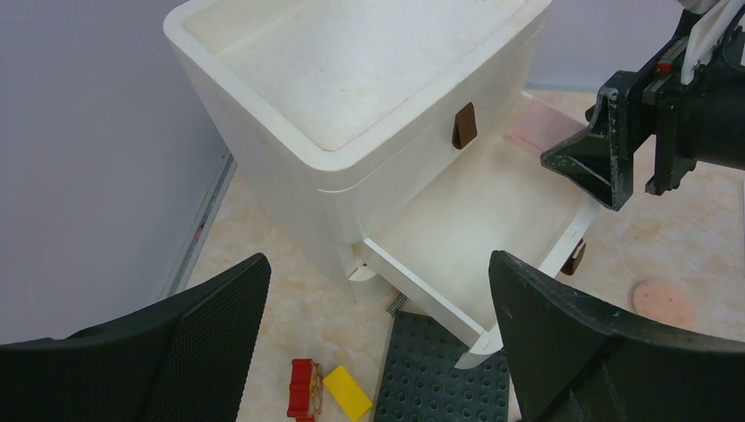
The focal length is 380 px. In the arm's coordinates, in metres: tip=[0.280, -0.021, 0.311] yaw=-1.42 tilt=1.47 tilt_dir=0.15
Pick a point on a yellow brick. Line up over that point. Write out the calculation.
Yellow brick: pixel (345, 390)
Spot straight below the gripper: (391, 390)
Offset right in the picture ~ -0.044 m
Offset up in the picture ~ -0.002 m
Picture right, in the arm's axes = (cos(yaw), sin(yaw)) = (cos(-1.42), sin(-1.42)) = (0.150, -0.989)
Picture up, in the arm's axes = (-sin(yaw), cos(yaw)) = (0.989, 0.150)
Move = offset right * picture right + offset up * picture up = -0.044 * (0.150, -0.989) + (-0.002) * (0.989, 0.150) = (-0.009, 0.043) m
Goal = tip + move = (0.280, -0.021) + (-0.009, 0.043) = (0.271, 0.022) m
Length of the move = sqrt((-0.009)**2 + 0.043**2) = 0.044 m
Lined up to begin with (within 0.02 m)? 0.044 >= 0.02, so no
